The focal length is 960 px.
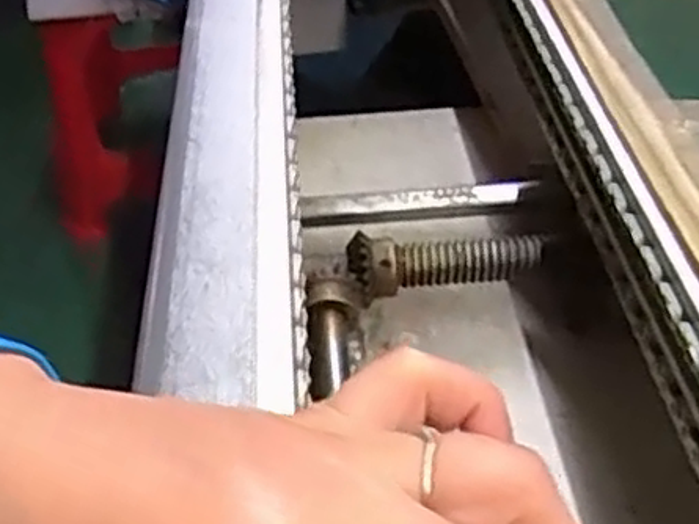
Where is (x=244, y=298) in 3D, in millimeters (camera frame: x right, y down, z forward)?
(-35, 12, 317)

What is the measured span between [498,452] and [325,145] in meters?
0.435

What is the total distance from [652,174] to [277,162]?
0.145m

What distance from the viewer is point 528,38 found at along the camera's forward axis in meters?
0.491

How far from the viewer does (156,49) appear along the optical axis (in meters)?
1.974

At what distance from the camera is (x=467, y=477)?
0.194m

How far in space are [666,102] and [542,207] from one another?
119 millimetres

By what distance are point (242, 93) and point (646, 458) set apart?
24.8 centimetres

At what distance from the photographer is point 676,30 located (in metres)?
0.495

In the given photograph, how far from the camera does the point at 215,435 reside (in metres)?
0.185

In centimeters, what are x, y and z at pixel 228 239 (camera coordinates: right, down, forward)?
(-4.3, -0.8, 33.6)

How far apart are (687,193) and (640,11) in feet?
0.586

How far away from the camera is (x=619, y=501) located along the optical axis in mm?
467

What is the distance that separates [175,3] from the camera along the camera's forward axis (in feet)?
4.397

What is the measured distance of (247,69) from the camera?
1.446 ft

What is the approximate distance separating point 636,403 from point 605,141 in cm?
13.3

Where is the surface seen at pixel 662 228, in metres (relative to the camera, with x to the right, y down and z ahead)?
(0.110, -0.013, 0.348)

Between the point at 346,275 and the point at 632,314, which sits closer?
the point at 632,314

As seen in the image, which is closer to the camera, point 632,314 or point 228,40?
point 632,314

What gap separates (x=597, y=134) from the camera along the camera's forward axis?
0.400 metres
